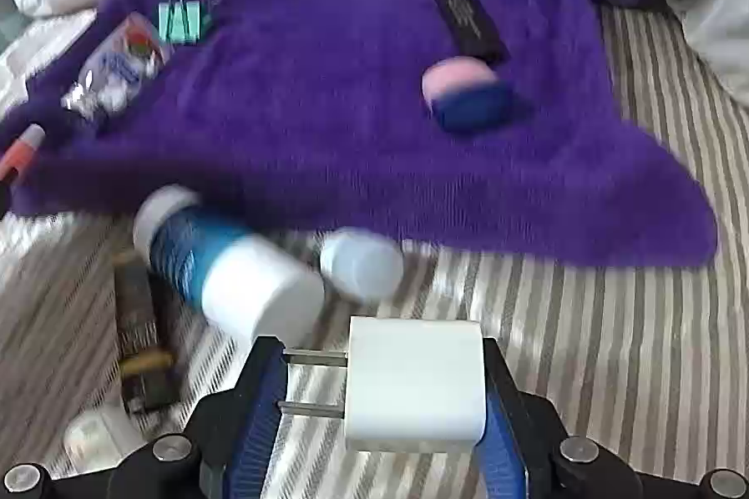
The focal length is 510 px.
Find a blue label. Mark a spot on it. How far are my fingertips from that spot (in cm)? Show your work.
Where the fingertips would meet: at (380, 361), depth ≈ 12.9 cm
Blue label: at (191, 237), depth ≈ 17.5 cm
Ahead = object depth − fingertip depth = 17.5 − 12.9 = 4.6 cm
Right of the fingertips ≈ -6.7 cm
Down from the fingertips ≈ -3.0 cm
Total distance = √(ahead² + right² + down²) = √(4.6² + (-6.7)² + (-3.0)²) = 8.7 cm
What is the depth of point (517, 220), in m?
0.176
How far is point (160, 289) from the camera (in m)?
0.203
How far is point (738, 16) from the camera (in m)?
0.191
